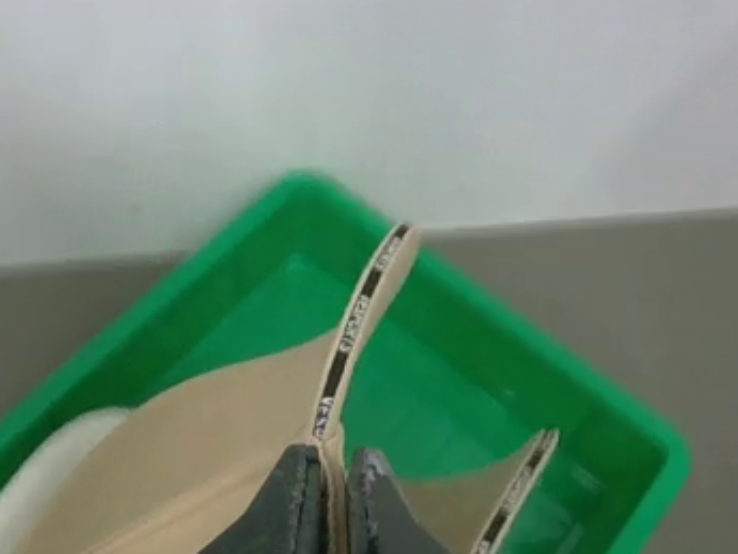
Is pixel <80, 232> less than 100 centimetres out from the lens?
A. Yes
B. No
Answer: A
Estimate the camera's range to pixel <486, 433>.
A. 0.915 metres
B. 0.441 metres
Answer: B
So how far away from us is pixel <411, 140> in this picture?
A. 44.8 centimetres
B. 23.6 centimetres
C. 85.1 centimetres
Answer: A
